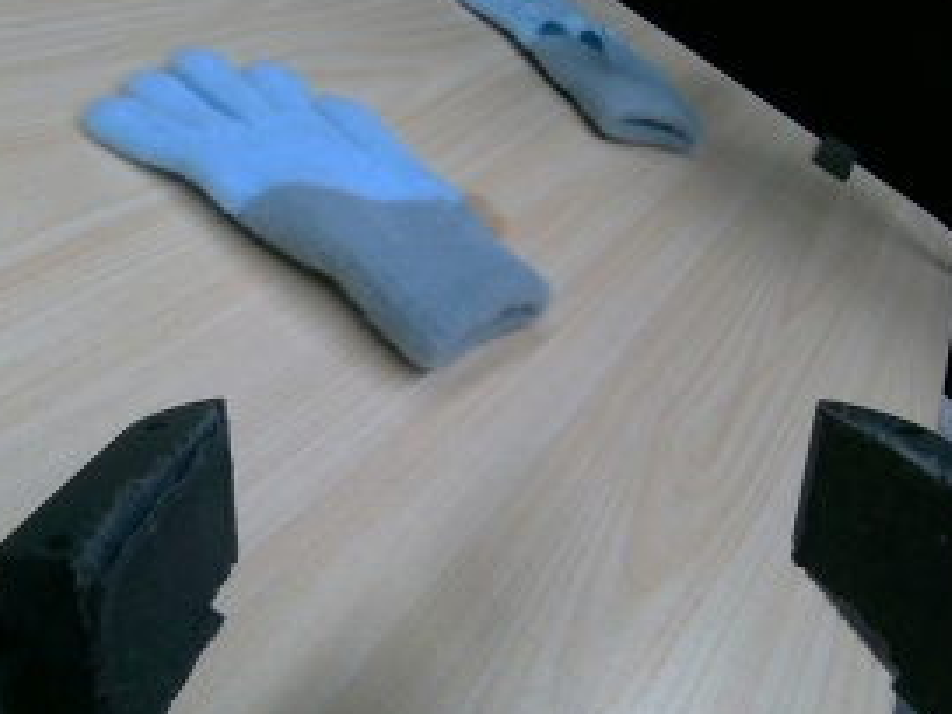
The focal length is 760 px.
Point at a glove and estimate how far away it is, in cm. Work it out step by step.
Position in the image: (295, 159)
Endpoints: (156, 71), (520, 326)
Span in pixels = sqrt((520 - 156)**2 + (326 - 71)**2) = 444 px
Real span ~ 13.2 cm
Distance from the camera = focal length * real span / span in pixels = 760 * 13.2 / 444 = 22.6 cm
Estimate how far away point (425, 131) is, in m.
0.270
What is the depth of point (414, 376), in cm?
19.1
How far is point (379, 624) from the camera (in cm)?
14.5
